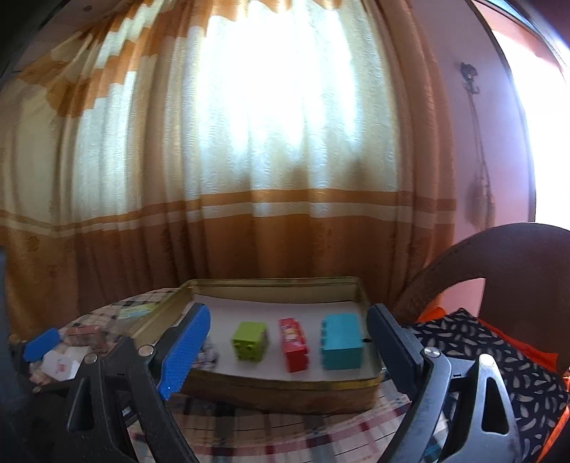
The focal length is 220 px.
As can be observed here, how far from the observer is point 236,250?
0.619 m

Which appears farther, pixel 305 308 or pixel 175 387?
pixel 305 308

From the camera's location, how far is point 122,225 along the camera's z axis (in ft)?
2.278

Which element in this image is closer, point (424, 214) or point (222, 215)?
point (424, 214)

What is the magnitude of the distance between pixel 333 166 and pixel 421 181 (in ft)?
0.673

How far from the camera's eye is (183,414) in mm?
154

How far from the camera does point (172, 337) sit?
0.077 metres

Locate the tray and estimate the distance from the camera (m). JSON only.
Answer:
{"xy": [285, 383], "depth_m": 0.147}

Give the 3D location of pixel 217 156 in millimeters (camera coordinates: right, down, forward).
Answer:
(-189, -243, 538)

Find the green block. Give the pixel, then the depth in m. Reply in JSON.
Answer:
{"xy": [249, 342], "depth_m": 0.221}

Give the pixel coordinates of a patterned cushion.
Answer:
(499, 356)

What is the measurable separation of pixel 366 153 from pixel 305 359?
0.488 meters

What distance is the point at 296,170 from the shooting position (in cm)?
55.4

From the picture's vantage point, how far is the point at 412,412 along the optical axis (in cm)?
4.2

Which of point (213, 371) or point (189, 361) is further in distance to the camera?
point (213, 371)

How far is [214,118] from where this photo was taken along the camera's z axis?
1.679ft

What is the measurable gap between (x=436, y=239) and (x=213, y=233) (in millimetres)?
590

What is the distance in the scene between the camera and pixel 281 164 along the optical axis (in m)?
0.534

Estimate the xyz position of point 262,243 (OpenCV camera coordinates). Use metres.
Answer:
(-0.062, -0.008, 0.545)

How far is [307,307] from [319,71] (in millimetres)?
544
